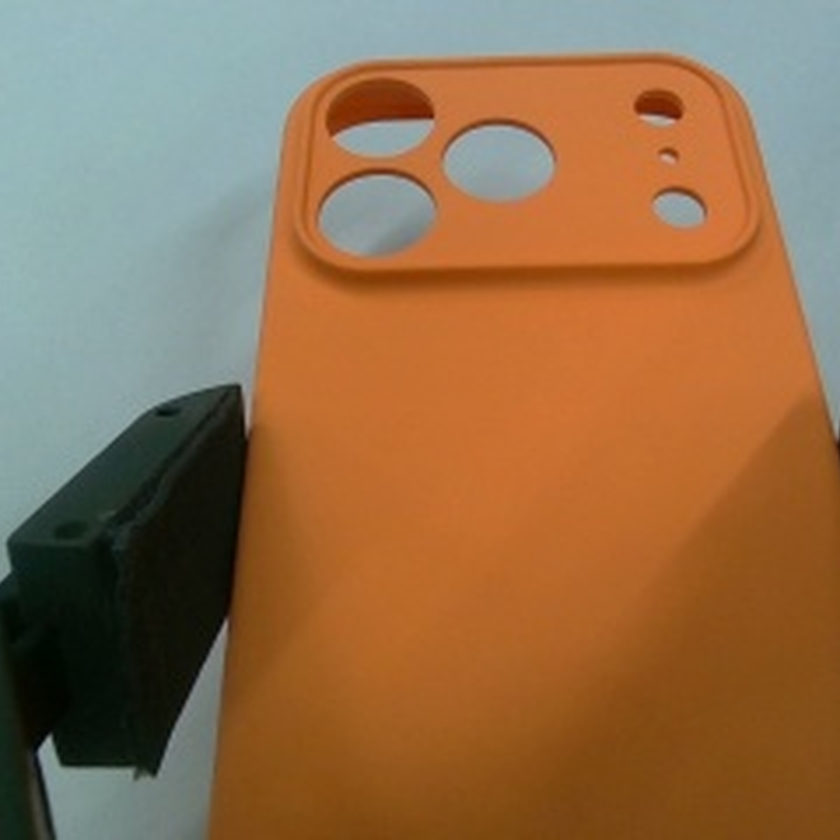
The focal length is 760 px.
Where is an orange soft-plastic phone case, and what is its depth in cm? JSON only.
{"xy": [558, 642], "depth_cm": 7.7}
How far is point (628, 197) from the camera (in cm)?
9.7
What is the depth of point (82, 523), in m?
0.06
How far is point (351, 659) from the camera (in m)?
0.08
